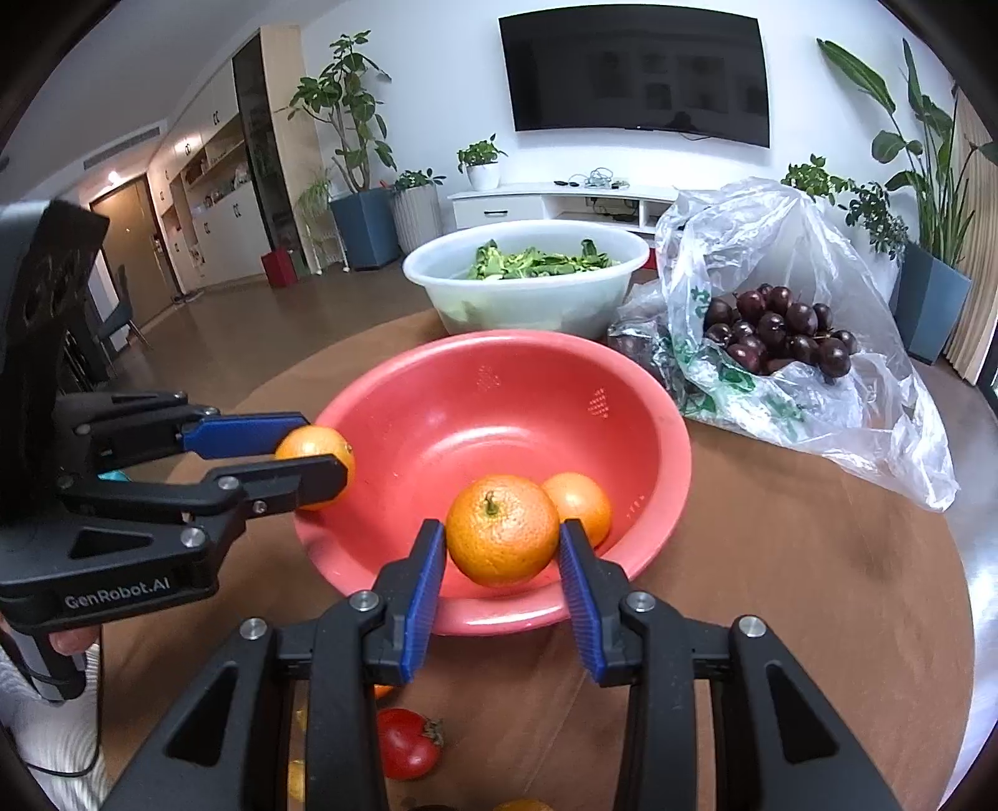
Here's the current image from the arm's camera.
Operator: Turn the image a quarter turn counterclockwise. Which of the red tomato seen at <410, 742> or the big mandarin seen at <500, 522> would then be further left?
A) the red tomato
B) the big mandarin
Robot: B)
Operator: Suppose the wrist-camera picture is spun 180 degrees. Of the big mandarin seen at <500, 522> or the red tomato seen at <410, 742>, which ends up closer to the image's top?
A) the red tomato
B) the big mandarin
Robot: A)
